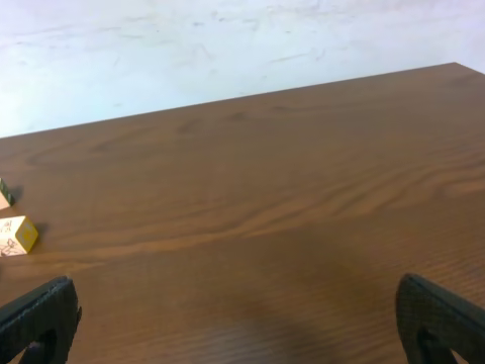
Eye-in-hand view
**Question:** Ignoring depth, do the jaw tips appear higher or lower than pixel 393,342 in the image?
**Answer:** The jaw tips are higher in the image.

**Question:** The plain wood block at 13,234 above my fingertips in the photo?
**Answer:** Yes.

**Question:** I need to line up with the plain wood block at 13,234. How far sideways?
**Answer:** Lining my fingers up with the plain wood block at 13,234 takes a sideways move of 22.2 centimetres to the left.

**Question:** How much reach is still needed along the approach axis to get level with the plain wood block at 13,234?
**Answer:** The along-axis distance from the fingertips to the plain wood block at 13,234 works out to 20.4 centimetres.

